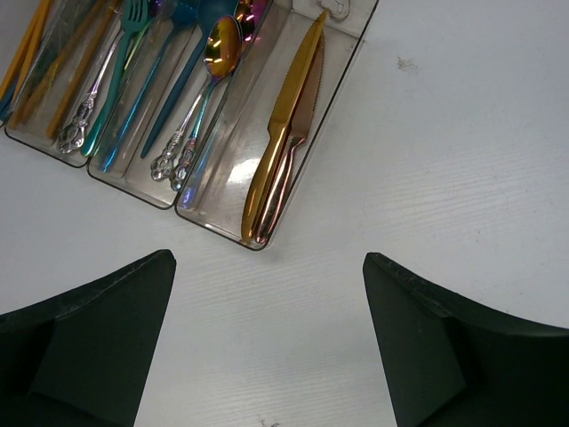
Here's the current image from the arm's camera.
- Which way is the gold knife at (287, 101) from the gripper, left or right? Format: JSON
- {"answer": "right"}
